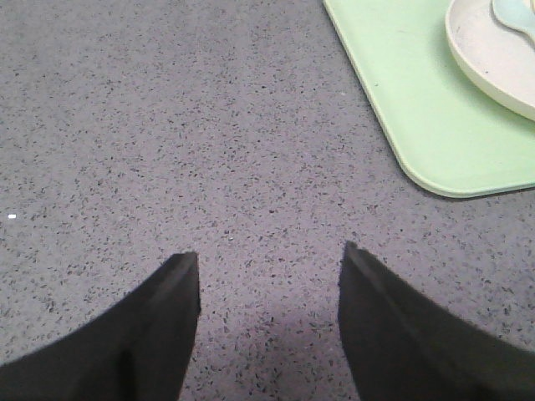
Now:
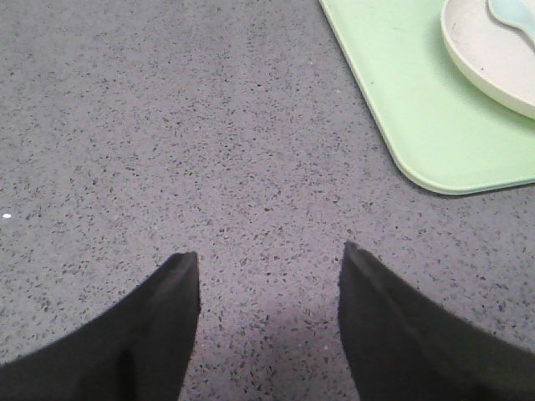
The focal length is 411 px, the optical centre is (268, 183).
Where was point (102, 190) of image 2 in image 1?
[107, 191]
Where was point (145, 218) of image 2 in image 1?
[150, 219]
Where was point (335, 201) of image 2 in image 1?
[340, 204]
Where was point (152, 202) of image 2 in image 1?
[157, 203]
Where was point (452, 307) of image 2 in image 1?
[458, 311]
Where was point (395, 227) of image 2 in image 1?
[400, 230]
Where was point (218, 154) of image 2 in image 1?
[223, 156]
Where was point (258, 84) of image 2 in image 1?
[263, 86]
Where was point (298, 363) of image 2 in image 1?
[303, 366]
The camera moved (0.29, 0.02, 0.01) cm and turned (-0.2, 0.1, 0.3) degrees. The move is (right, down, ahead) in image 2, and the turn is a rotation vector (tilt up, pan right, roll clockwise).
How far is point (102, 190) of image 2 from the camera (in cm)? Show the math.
In image 1: (107, 191)
Lens distortion: small
Corrected for the turn = (107, 191) rotated by (0.2, -0.1, -0.3) degrees = (106, 190)
Parallax in x = 106 − 102 = 4 px, too small to triangulate
Depth ≈ 27.0 cm
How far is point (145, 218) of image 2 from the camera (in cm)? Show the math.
In image 1: (150, 219)
Lens distortion: small
Corrected for the turn = (150, 219) rotated by (0.2, -0.1, -0.3) degrees = (149, 218)
Parallax in x = 149 − 145 = 4 px, too small to triangulate
Depth ≈ 25.8 cm
